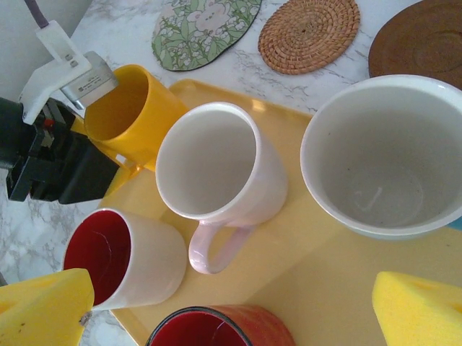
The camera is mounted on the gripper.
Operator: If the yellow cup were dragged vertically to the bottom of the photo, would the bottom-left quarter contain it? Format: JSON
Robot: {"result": "yes"}
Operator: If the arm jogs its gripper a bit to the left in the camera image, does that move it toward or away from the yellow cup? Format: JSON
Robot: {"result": "toward"}
